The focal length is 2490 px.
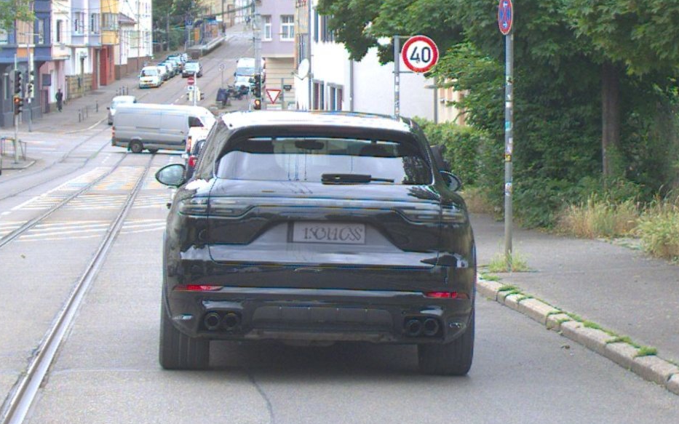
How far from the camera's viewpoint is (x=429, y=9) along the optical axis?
4047 centimetres

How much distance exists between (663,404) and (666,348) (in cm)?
276

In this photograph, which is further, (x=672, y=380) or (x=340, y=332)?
(x=672, y=380)

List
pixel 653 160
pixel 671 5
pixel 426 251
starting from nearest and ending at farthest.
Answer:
pixel 426 251 → pixel 671 5 → pixel 653 160

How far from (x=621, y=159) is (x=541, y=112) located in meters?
1.69

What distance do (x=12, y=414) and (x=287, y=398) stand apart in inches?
69.5

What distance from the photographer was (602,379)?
54.1 ft

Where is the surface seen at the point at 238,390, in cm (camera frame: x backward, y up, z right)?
(-1483, -105, -60)

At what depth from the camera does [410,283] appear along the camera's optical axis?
14729mm

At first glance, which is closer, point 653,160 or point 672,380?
point 672,380

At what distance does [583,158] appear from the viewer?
34.6 meters

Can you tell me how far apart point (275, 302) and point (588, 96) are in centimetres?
2117

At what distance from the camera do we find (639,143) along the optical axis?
33580 mm

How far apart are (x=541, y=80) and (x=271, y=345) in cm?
2088

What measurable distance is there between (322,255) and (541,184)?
2198cm

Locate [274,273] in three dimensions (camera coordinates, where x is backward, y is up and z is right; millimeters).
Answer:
(-14623, -354, -381)

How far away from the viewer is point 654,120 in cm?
3568

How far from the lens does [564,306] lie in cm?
2157

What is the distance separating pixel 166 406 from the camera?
13844 mm

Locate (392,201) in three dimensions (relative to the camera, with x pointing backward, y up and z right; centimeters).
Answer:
(-1476, 6, 31)

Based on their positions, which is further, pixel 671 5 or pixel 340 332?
pixel 671 5

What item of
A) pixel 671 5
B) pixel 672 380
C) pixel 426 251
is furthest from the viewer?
pixel 671 5

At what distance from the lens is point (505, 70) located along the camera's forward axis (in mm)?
36575
